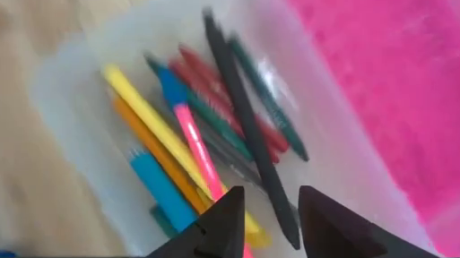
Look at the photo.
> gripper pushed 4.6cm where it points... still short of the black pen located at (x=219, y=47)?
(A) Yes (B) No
(A)
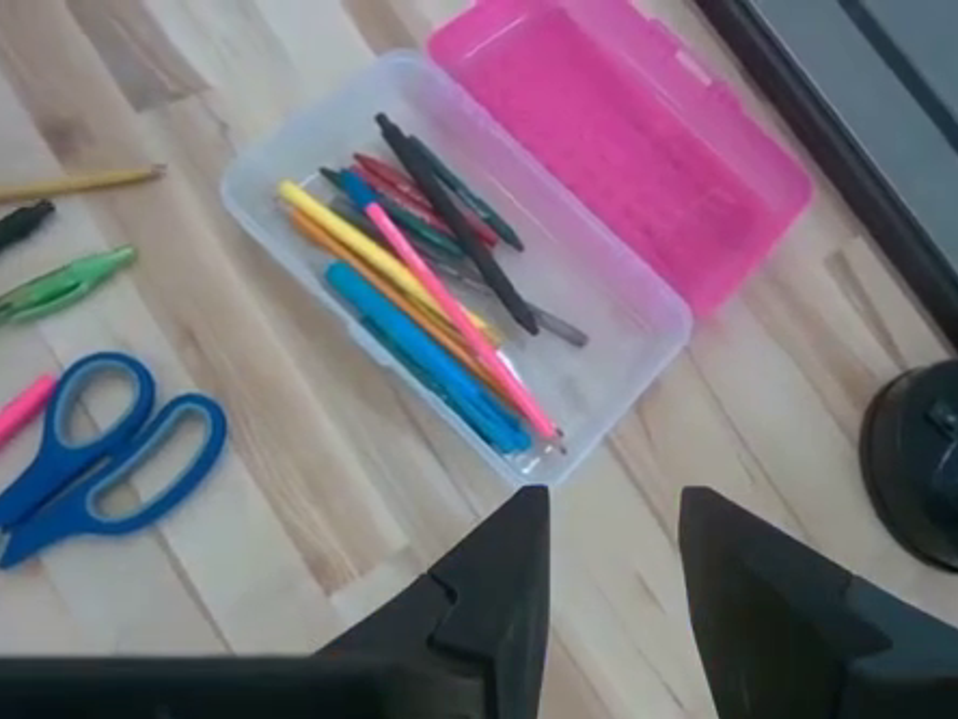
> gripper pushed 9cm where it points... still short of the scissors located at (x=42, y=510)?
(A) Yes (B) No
(A)
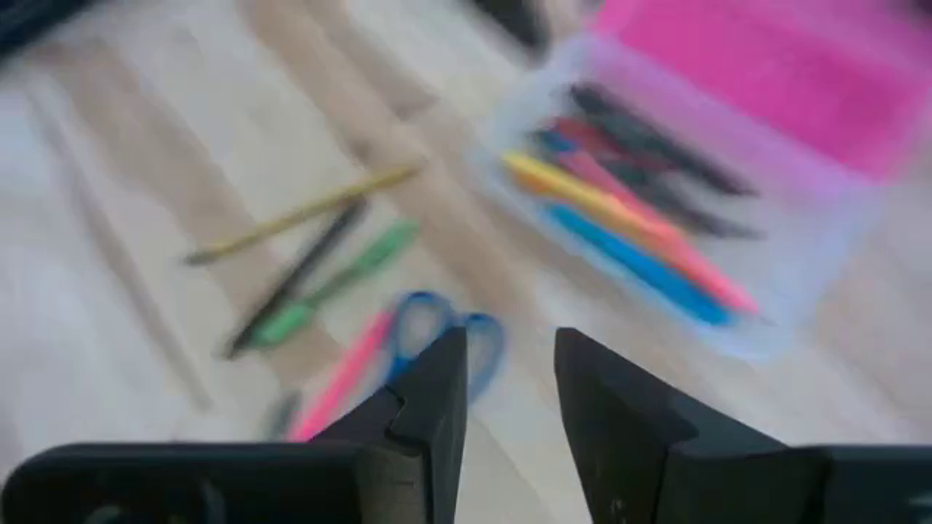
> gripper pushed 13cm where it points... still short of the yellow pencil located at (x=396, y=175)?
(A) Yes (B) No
(A)
